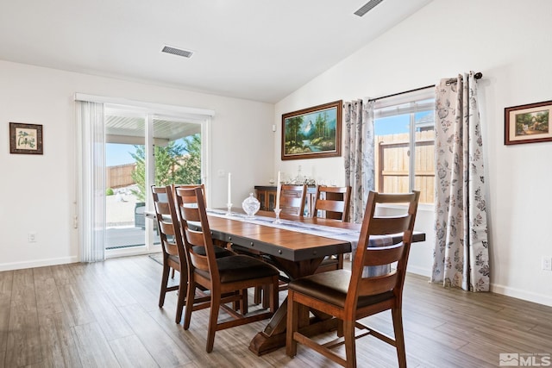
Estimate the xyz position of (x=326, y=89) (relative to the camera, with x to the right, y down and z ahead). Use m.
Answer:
(0.75, -1.40, 5.04)

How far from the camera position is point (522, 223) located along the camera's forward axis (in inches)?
121

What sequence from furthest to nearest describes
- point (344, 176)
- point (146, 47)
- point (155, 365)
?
point (344, 176), point (146, 47), point (155, 365)

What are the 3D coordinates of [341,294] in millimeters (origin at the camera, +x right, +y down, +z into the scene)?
(331, 562, 1732)

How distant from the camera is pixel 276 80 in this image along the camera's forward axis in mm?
5219

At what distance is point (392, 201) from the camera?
1.63 meters

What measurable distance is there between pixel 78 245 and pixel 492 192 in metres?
4.77

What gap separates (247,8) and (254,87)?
1.90m

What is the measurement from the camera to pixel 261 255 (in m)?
2.83

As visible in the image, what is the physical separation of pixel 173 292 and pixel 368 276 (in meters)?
2.12

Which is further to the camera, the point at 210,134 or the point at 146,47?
the point at 210,134

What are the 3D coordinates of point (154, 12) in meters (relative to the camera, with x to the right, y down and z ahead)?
(-1.20, -1.70, 3.37)

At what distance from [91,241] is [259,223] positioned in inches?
113

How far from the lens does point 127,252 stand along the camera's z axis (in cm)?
470

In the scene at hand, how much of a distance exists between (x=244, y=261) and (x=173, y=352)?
71 centimetres

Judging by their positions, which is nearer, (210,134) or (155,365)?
(155,365)

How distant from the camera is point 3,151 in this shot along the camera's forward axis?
154 inches

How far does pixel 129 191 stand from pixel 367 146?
129 inches

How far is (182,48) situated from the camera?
4.08 m

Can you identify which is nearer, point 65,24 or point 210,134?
point 65,24

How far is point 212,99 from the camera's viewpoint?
5.41 metres

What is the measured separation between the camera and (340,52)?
454 centimetres

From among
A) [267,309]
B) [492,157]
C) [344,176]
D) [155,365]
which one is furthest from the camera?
[344,176]
